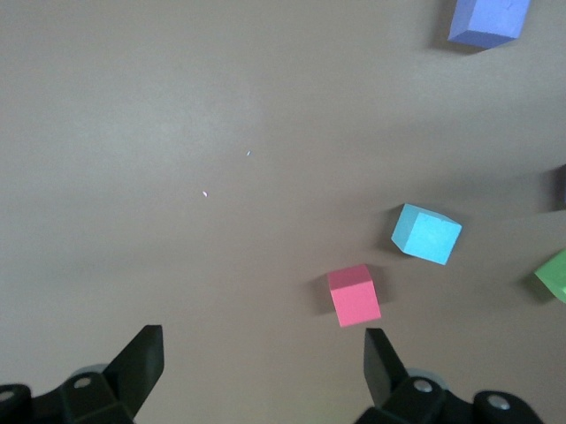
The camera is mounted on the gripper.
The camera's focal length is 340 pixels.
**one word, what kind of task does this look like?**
manipulation

**So how far away from us is the red block located at (355, 295) in this picture in mm? Just the number.**
481

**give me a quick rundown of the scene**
Several coloured blocks are scattered over the right side of the view, including pink, cyan, blue and green ones, with some cut off by the frame. Two black gripper fingers reach in from the bottom edge, and the left side is mostly empty apart from a couple of tiny white specks.

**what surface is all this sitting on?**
a plain, smooth grey surface

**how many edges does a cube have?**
A cube has 12 edges.

